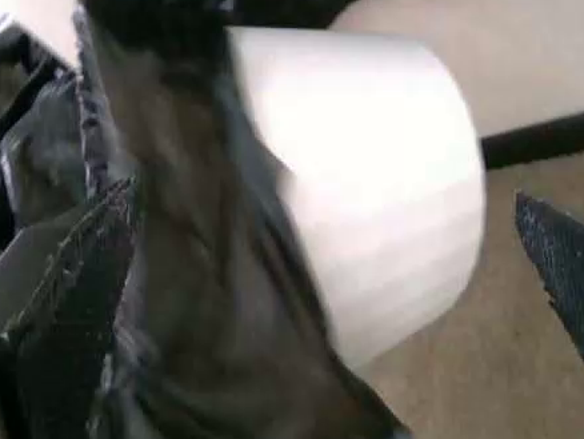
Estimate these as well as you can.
What depth does the camera see point (407, 379) at, in inches? Leave out the unit. -> 24.5
What's the camera's distance to point (402, 355), in inches? Leave out the unit. -> 25.3
From where this photo was taken, how far away is point (27, 164), in inches? Leave out the unit. -> 28.9
